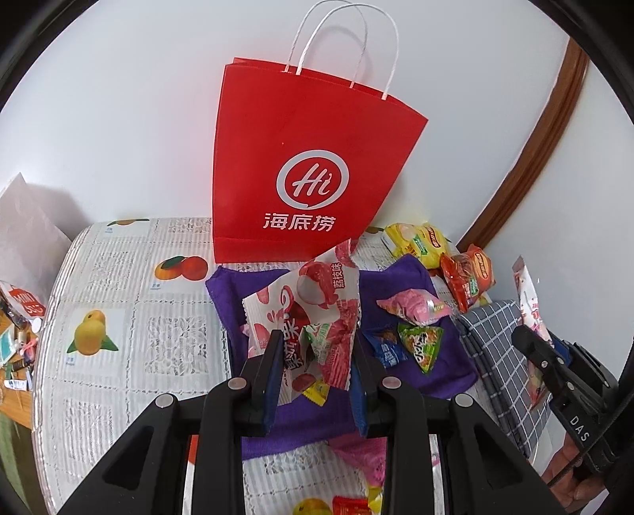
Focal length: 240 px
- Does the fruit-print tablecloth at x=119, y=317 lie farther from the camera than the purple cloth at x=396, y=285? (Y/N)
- N
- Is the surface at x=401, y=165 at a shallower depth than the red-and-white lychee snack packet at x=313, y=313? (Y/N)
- N
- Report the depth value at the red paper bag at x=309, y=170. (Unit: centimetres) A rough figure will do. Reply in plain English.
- Seen from the camera, the red paper bag at x=309, y=170 lies at a depth of 25 centimetres.
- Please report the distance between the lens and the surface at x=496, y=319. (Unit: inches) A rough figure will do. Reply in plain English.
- The distance between the lens and the surface at x=496, y=319 is 16 inches.
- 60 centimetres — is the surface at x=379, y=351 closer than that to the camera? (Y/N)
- Y
